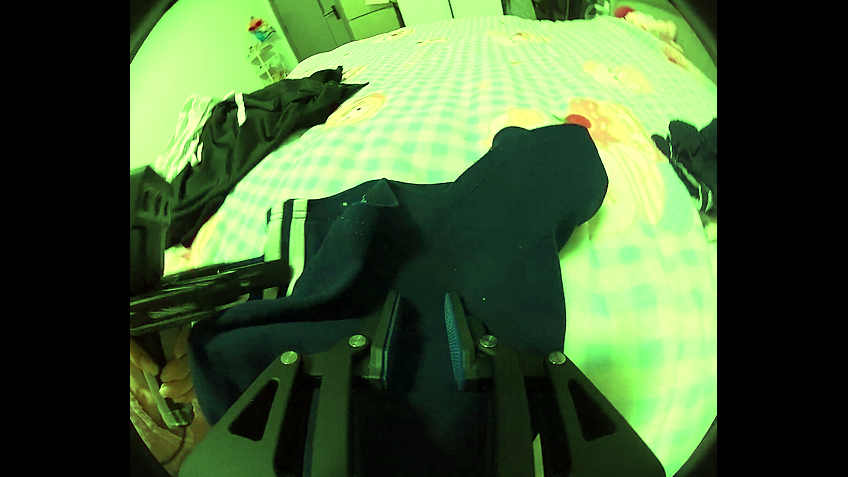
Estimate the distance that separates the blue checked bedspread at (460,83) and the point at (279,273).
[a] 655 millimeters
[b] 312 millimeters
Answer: [b] 312 millimeters
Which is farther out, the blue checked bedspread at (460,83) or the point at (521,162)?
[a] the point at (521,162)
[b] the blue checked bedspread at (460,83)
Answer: [b] the blue checked bedspread at (460,83)
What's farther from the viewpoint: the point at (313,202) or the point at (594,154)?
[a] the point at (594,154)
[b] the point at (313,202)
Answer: [b] the point at (313,202)
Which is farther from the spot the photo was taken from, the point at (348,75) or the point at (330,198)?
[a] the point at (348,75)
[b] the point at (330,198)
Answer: [a] the point at (348,75)
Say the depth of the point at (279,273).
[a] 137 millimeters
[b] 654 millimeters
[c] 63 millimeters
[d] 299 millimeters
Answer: [a] 137 millimeters
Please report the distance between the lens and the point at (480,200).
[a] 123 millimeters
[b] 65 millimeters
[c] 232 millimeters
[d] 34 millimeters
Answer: [a] 123 millimeters
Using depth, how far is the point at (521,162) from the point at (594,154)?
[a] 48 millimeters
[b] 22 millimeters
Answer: [a] 48 millimeters
